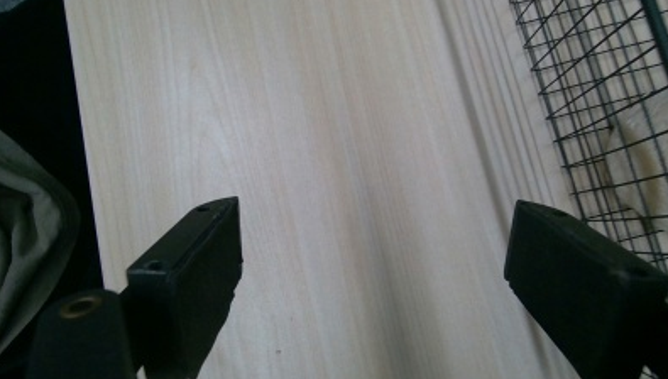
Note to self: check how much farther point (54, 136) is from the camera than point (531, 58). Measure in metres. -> Around 0.112 m deeper.
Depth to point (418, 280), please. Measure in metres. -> The camera is 0.181 m from point (418, 280).
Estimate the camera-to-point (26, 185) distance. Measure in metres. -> About 0.289 m from the camera.
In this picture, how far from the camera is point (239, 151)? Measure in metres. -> 0.198 m or so.
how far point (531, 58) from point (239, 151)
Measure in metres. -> Looks like 0.162 m.
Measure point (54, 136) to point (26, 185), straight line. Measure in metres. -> That's roughly 0.044 m.
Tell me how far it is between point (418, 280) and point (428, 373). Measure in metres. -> 0.044 m or so.
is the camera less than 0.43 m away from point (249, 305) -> yes
